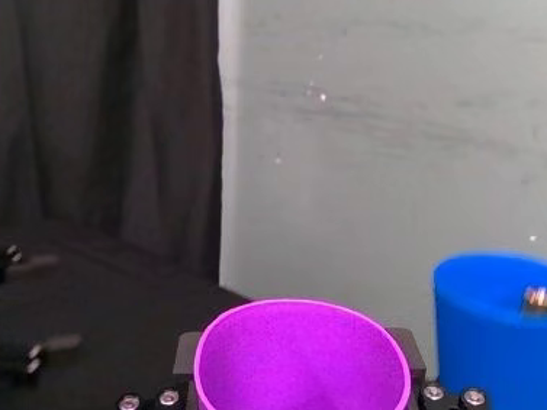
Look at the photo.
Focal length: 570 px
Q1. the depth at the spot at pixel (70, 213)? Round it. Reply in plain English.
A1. Depth: 0.87 m.

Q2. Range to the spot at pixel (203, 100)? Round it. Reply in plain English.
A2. Around 0.93 m.

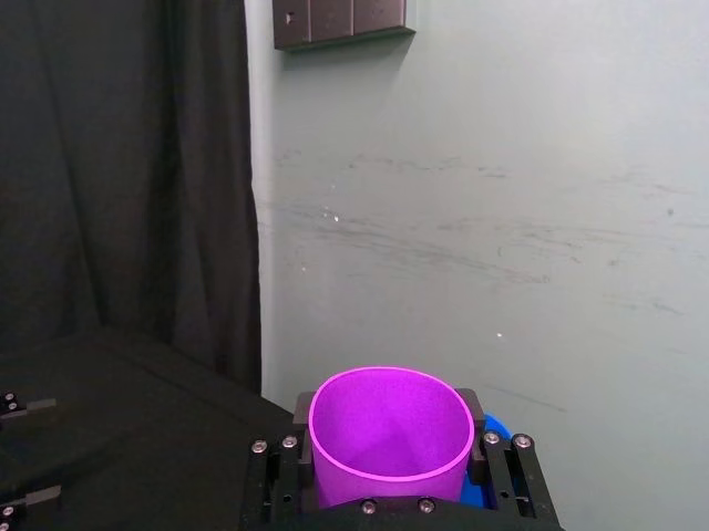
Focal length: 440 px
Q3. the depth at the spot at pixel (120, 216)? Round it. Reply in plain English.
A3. Depth: 0.74 m.

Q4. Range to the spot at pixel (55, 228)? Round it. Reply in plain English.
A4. Around 0.68 m.

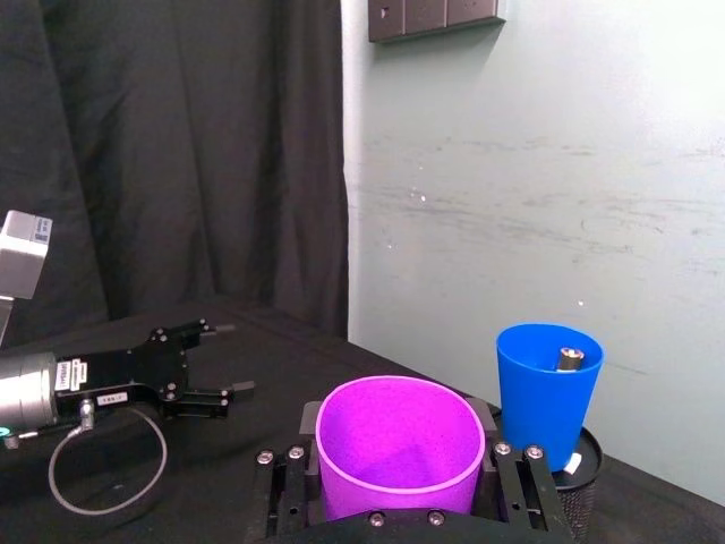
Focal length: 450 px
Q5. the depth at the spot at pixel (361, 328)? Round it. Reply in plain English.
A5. Depth: 1.10 m.

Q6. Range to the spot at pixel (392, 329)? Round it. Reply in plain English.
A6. Around 1.03 m.

